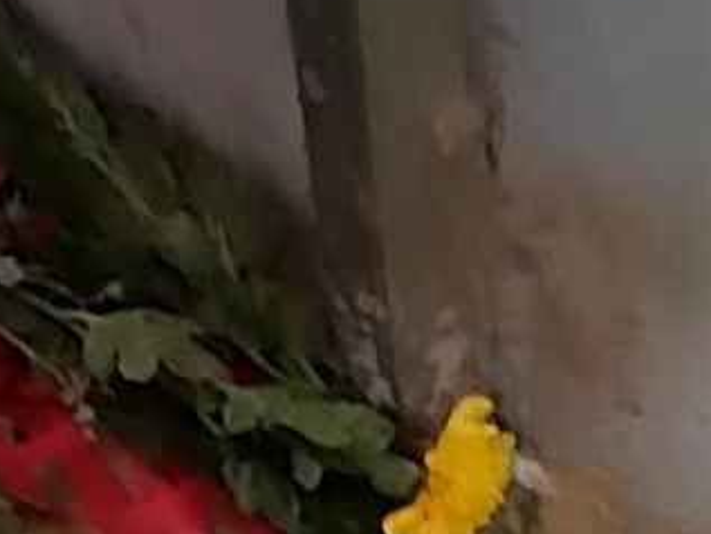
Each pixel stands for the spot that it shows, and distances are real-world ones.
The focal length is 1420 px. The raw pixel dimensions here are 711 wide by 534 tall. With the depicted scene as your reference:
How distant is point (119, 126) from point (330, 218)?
149 mm

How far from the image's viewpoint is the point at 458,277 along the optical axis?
2.091ft

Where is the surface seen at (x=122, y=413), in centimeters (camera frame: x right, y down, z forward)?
(-10.3, 6.5, 62.9)

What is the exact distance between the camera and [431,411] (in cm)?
62.0

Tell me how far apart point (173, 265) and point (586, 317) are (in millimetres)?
204

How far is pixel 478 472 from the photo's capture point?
553 mm

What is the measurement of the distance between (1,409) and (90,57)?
0.659ft

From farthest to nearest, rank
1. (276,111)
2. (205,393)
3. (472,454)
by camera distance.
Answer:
(276,111) > (205,393) > (472,454)

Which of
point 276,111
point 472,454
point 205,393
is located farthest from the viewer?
point 276,111

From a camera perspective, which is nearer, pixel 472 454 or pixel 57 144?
pixel 472 454

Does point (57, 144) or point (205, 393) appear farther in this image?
point (57, 144)

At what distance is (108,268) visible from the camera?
712 millimetres

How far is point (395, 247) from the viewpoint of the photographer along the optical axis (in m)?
0.66

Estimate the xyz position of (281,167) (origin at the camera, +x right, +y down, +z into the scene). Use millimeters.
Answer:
(-36, -48, 692)

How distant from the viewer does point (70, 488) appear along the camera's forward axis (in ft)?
2.12

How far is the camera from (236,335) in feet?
2.15

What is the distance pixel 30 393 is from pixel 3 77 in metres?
0.19

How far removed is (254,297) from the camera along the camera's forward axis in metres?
0.64

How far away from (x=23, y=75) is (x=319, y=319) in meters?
0.25

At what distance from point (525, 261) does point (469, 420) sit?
86 millimetres

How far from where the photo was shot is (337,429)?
0.58 metres

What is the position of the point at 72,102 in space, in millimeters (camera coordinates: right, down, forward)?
(-146, -85, 744)

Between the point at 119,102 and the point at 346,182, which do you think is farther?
the point at 119,102
